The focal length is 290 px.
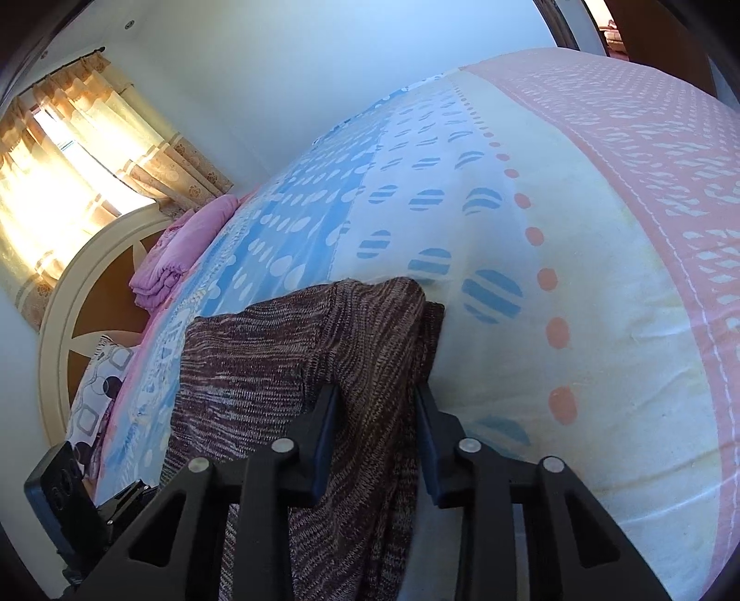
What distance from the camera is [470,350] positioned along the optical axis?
0.12 m

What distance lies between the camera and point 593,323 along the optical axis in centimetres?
9.0

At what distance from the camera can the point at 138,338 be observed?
0.98 metres

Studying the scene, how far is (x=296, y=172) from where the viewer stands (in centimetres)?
68.3

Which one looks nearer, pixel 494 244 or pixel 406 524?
pixel 406 524

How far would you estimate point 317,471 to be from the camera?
6.9 centimetres

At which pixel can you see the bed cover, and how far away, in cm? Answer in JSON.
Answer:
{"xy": [555, 231], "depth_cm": 12.4}

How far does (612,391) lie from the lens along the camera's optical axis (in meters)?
0.07

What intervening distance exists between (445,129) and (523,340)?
0.999 ft

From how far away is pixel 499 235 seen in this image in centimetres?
14.5

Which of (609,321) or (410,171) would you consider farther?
(410,171)

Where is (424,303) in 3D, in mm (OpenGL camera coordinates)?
(25, 7, -134)

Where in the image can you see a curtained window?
(70,153)

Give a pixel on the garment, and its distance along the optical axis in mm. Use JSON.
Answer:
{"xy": [370, 352], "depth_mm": 118}

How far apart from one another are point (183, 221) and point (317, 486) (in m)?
1.56

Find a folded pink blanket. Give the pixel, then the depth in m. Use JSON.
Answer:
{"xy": [185, 241], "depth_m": 0.927}

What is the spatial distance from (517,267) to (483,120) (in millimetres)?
245

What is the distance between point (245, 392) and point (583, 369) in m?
0.15

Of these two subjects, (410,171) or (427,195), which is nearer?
(427,195)

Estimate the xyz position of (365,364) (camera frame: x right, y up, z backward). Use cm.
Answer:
(-0.3, -1.9, -11.5)

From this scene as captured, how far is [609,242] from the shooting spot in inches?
3.96

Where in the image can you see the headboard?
(60, 305)

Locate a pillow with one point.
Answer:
[97, 389]
